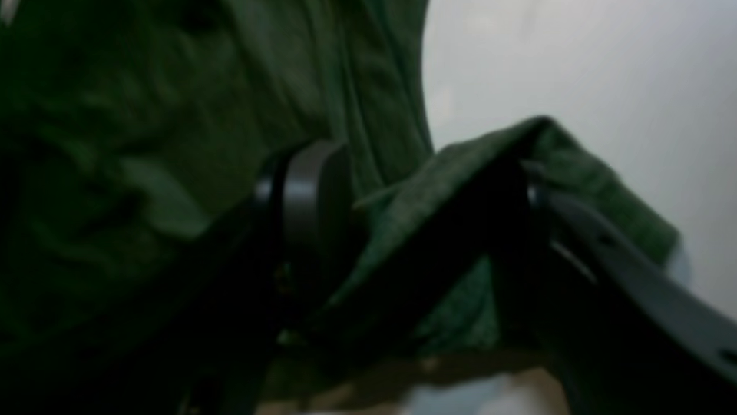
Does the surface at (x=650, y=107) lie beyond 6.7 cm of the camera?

yes

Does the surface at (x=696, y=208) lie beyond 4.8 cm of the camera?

yes

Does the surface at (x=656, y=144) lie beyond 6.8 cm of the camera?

yes

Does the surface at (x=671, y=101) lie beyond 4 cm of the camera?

yes

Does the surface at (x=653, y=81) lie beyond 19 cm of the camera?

no

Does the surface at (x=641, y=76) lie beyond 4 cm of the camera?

yes

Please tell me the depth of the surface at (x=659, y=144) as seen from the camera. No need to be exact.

9 cm

